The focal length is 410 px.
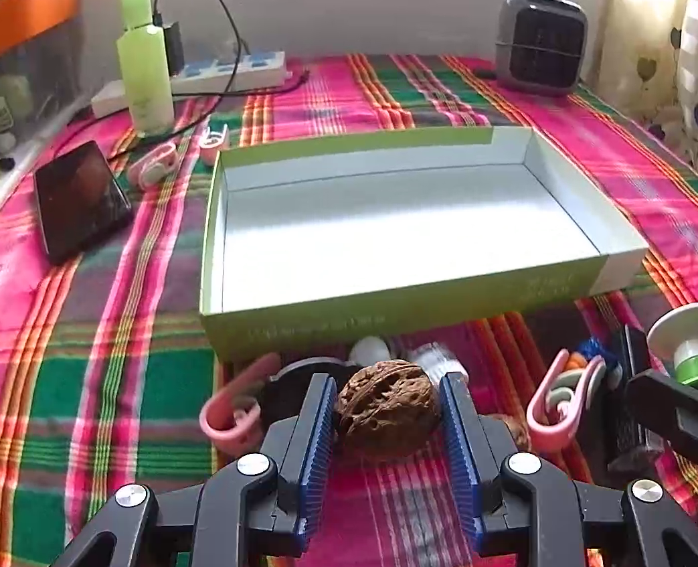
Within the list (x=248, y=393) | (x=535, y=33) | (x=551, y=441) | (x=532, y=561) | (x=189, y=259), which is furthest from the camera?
(x=535, y=33)

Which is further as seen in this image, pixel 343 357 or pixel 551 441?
pixel 343 357

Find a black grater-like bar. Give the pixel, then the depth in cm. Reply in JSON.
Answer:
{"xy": [624, 428], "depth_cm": 14.1}

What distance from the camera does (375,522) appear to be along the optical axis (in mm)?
138

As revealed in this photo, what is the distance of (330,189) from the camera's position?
0.919 ft

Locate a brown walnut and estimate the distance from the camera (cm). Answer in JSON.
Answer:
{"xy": [387, 408], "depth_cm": 10.0}

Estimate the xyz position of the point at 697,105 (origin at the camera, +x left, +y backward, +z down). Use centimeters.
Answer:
(-53.7, -42.5, -28.2)

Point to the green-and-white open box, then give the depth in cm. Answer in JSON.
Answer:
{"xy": [413, 221], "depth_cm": 25.6}

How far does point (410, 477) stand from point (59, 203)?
319 mm

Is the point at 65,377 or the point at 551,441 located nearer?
the point at 551,441

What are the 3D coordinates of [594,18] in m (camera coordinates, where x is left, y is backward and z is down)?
(-0.461, -0.568, -0.517)

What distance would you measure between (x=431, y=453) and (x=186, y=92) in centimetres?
45.6

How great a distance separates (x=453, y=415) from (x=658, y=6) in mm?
818

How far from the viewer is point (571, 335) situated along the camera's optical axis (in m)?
0.195

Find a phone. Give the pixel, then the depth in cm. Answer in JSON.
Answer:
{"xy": [82, 201], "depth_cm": 27.2}

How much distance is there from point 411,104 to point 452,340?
289 mm

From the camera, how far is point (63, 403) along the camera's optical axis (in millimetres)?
169

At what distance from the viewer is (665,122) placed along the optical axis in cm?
57.4

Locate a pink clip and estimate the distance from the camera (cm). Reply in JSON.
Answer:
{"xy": [236, 415], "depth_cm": 15.4}

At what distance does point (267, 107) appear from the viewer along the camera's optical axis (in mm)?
394

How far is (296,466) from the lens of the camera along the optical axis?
79mm

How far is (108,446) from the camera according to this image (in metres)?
0.156
